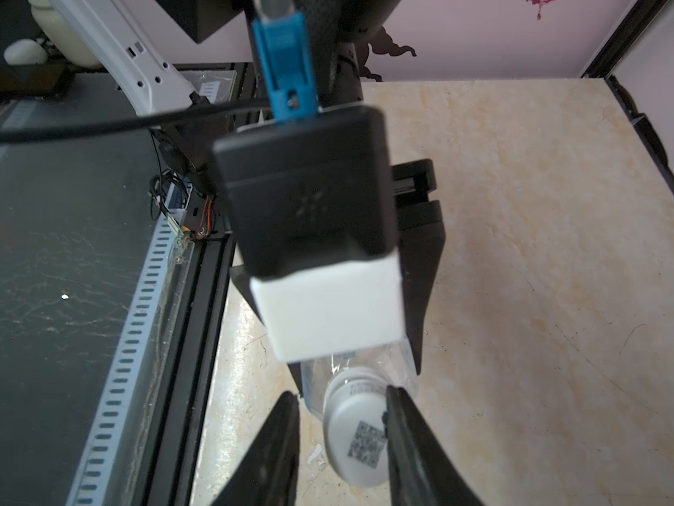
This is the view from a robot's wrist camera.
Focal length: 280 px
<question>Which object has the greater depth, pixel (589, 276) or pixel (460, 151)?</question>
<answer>pixel (460, 151)</answer>
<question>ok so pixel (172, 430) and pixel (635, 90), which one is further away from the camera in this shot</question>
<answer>pixel (635, 90)</answer>
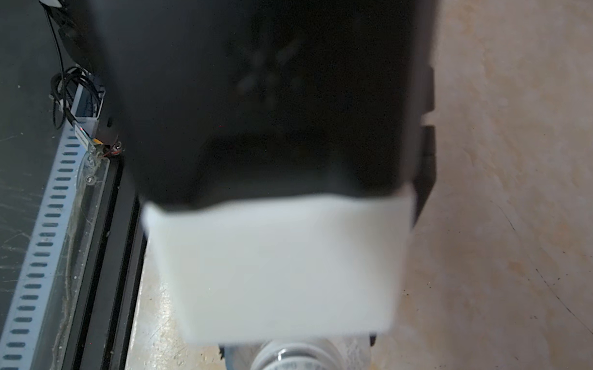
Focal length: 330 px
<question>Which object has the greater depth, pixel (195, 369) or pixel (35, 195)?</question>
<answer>pixel (35, 195)</answer>
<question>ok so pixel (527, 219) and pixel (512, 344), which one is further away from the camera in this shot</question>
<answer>pixel (527, 219)</answer>
